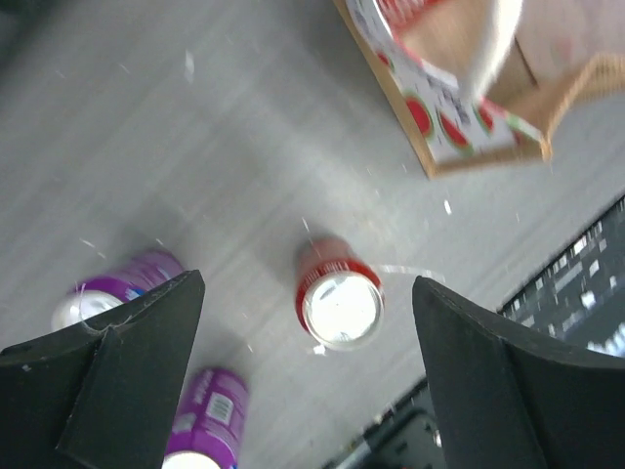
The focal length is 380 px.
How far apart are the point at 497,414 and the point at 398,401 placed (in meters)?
0.352

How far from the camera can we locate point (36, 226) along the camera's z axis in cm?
35.0

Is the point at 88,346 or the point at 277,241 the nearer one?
the point at 88,346

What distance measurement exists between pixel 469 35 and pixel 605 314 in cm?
31.6

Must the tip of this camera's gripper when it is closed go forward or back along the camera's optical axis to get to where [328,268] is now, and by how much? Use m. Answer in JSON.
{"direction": "forward", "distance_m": 0.114}

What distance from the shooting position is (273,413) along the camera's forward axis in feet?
1.298

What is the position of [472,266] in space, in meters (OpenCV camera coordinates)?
(0.160, 0.030, 0.382)

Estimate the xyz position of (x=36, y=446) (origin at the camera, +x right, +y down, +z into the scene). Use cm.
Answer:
(-4.6, 3.5, 6.4)

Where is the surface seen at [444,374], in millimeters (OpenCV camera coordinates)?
(39, 41, 113)

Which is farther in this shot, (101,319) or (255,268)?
(255,268)

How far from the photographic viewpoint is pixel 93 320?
9.3cm

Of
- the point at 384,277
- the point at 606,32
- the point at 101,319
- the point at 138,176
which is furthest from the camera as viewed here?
the point at 384,277

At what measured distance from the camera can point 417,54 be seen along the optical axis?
34.5 cm

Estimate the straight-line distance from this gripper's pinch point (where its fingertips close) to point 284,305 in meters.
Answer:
0.234

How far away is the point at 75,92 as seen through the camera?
1.091 ft

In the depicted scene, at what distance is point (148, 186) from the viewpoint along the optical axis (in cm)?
35.0

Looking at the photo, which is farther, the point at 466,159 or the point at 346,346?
the point at 466,159

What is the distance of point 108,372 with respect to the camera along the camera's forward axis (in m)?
0.080

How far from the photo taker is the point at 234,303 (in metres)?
0.374

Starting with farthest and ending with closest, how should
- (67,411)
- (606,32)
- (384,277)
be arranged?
(384,277) → (606,32) → (67,411)

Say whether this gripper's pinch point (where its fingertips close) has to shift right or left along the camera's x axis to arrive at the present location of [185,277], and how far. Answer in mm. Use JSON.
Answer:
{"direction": "left", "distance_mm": 42}

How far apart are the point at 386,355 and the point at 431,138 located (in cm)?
21.8

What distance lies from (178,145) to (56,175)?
0.375 feet

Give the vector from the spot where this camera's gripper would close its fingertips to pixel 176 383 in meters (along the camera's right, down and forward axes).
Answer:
(-0.041, 0.030, -0.028)

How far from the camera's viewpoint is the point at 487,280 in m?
0.385

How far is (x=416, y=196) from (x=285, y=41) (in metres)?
0.185

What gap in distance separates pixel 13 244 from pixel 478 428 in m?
0.413
